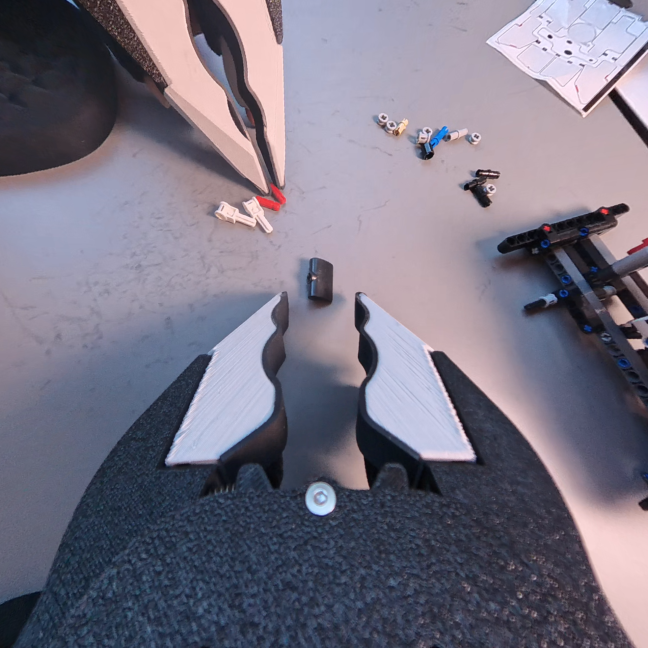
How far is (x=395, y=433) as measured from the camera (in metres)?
0.068

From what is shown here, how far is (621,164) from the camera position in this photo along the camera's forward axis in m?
0.219

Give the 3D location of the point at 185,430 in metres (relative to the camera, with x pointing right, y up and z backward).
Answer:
(-0.035, -0.027, -0.068)

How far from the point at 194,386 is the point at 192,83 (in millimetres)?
141

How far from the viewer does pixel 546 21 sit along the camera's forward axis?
247 mm

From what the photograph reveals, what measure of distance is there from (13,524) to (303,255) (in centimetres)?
18.4

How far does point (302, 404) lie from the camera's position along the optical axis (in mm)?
145

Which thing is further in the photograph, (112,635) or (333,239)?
(333,239)

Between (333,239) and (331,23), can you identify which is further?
(331,23)

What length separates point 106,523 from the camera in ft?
0.169

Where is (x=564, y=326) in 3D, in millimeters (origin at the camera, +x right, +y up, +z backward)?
(156, -1, -176)

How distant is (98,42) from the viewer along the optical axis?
172 mm

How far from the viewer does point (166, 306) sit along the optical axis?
149 mm

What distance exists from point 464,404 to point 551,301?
0.148m

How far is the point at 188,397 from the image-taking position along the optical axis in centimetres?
7.7

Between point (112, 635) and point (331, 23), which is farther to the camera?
point (331, 23)

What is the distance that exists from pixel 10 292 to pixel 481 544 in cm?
21.8
